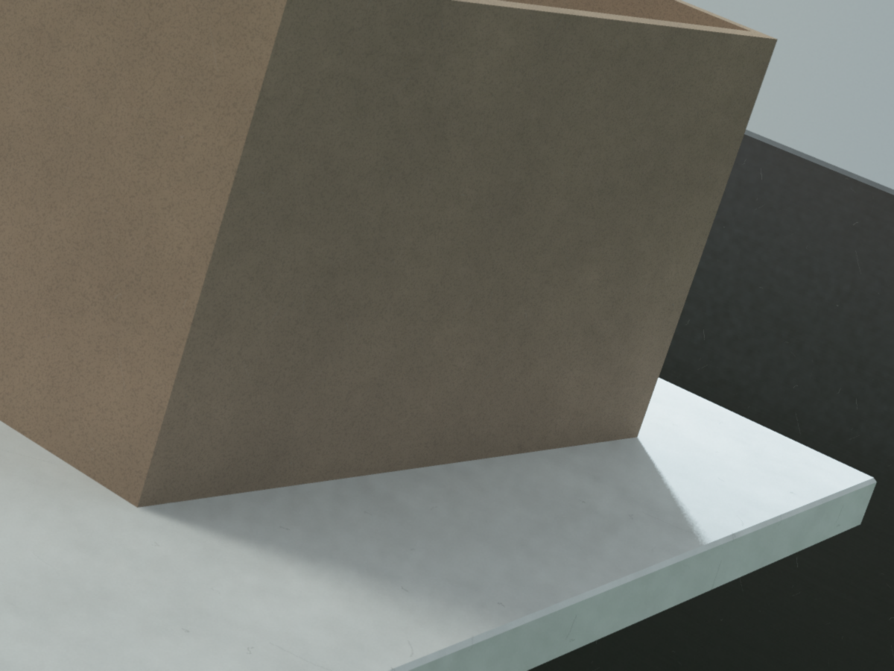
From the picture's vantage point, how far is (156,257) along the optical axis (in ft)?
3.160

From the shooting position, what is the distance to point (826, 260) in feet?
5.207

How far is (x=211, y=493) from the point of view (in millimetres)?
1010

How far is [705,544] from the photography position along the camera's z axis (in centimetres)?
115.0

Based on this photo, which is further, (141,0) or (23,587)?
(141,0)

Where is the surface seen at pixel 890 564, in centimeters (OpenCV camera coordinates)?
(28.8, 14.9, 158.3)

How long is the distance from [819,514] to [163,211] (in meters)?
0.466

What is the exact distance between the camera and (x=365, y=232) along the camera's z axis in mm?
1019

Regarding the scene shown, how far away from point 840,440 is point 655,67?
20.23 inches

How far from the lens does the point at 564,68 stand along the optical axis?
1.084 meters

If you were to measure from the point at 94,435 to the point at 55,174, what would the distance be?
4.24 inches

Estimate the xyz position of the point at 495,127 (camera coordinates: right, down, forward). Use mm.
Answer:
(21, -90, 1062)

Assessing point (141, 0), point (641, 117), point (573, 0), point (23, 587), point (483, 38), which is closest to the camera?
point (23, 587)

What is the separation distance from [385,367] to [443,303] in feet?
0.134

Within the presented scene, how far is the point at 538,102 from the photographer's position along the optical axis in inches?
42.50

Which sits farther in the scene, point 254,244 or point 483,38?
point 483,38

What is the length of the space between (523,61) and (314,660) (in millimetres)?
302

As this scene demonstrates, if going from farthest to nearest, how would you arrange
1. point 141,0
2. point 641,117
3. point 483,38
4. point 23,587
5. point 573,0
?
point 573,0 → point 641,117 → point 483,38 → point 141,0 → point 23,587

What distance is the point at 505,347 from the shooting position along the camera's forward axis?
1143mm

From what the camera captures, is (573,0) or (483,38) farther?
(573,0)

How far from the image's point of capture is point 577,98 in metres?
1.103

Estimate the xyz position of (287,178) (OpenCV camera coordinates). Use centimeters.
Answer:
(-6.3, -6.2, 96.4)

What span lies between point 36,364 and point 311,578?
150mm
